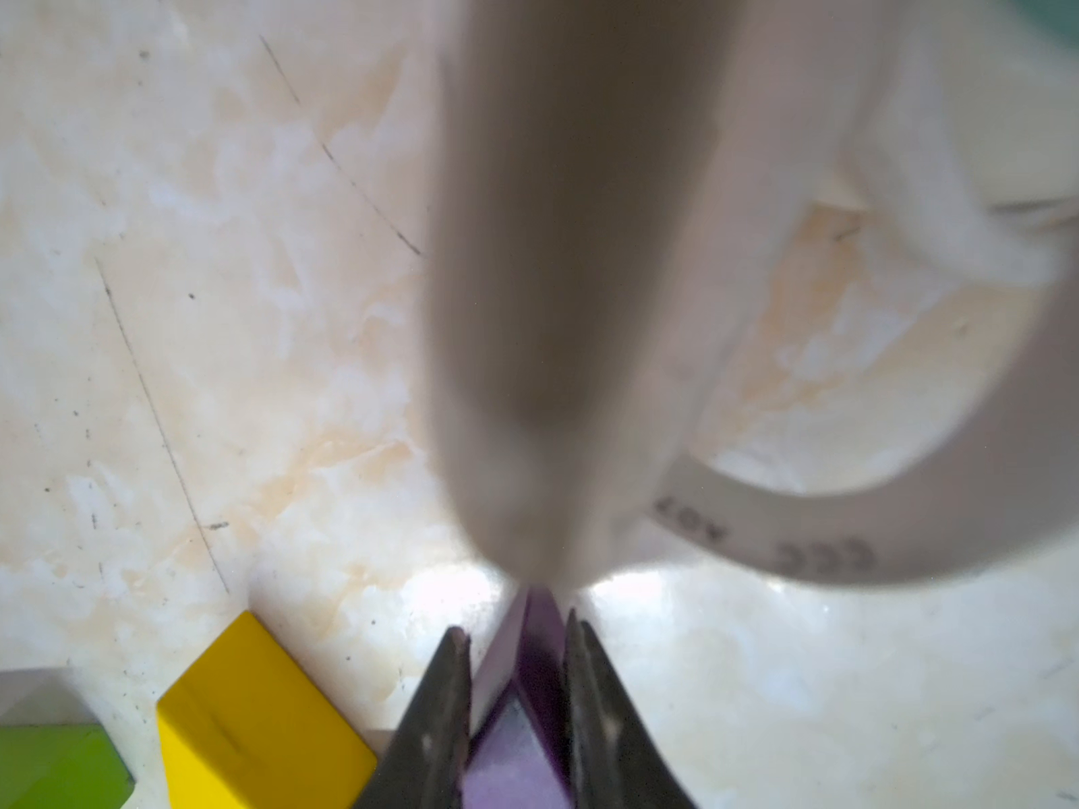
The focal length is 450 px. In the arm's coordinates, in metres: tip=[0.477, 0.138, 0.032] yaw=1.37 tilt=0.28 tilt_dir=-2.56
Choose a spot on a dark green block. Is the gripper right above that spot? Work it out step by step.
Dark green block: at (39, 765)
Where the gripper would land: (520, 650)
Offset right in the picture ≈ -0.159 m
Offset up in the picture ≈ -0.074 m
Picture right, in the arm's axes = (cos(yaw), sin(yaw)) = (cos(1.37), sin(1.37)) = (0.199, 0.980)
Picture up, in the arm's axes = (-sin(yaw), cos(yaw)) = (-0.980, 0.199)
Move = offset right × picture right + offset up × picture up = -0.159 × (0.199, 0.980) + (-0.074) × (-0.980, 0.199) = (0.041, -0.171) m
Goal = tip + move = (0.477, 0.138) + (0.041, -0.171) = (0.518, -0.033) m
Length of the move = √(0.041² + (-0.171)²) = 0.176 m
Lined up (within 0.02 m)? 0.176 ≥ 0.02, so no
